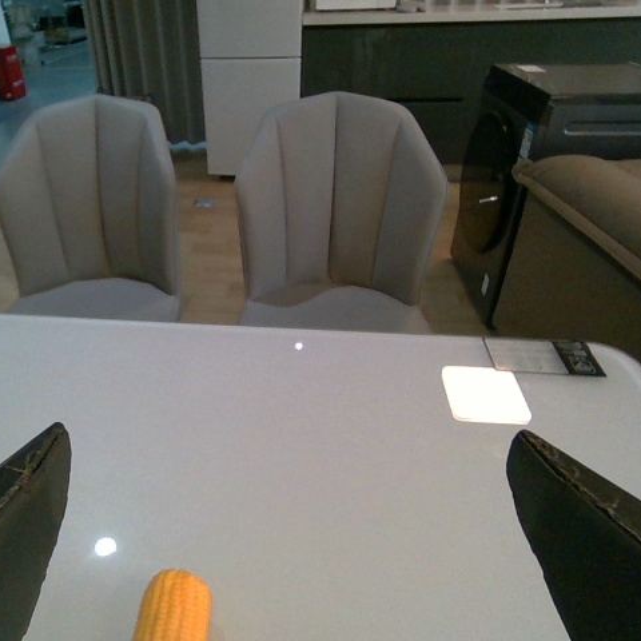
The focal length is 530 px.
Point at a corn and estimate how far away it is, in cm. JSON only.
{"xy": [174, 608], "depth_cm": 36.6}
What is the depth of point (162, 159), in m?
1.143
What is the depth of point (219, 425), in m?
0.607
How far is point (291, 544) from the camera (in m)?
0.473
